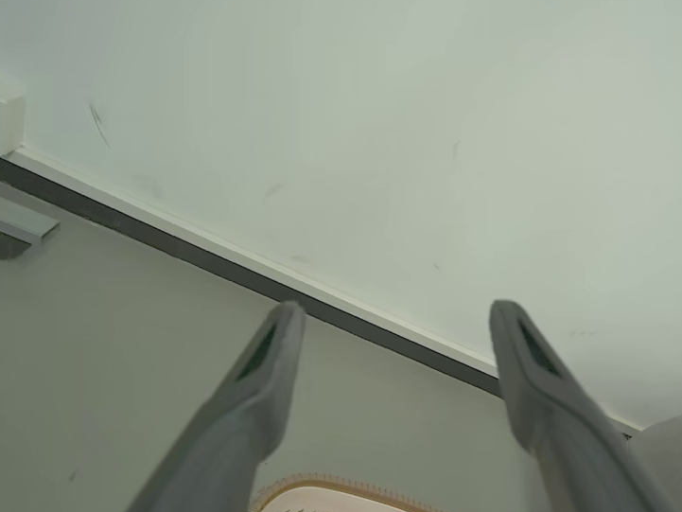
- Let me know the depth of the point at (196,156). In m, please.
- 0.707 metres
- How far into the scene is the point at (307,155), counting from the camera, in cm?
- 67.6 centimetres
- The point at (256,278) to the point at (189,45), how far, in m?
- 0.359 metres
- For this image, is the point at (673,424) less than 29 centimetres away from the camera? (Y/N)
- N
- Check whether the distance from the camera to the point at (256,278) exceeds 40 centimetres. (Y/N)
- Y
